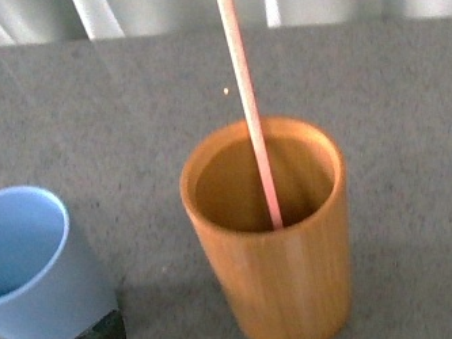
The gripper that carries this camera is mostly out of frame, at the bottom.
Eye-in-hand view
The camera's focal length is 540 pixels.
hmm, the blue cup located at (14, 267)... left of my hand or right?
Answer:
I'd say left.
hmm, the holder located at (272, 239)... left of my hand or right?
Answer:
I'd say left.
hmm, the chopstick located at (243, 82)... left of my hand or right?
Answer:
I'd say left.
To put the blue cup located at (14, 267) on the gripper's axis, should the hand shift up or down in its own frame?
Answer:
It's down.
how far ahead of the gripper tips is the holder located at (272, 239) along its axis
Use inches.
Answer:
4.8 in or so.
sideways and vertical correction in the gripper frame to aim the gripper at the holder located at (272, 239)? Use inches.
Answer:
Shift 0.7 in left and 2.5 in down.
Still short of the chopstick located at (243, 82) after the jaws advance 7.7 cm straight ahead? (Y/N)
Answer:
Y.
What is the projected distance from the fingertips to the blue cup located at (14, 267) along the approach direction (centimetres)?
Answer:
Approximately 19.5 cm.
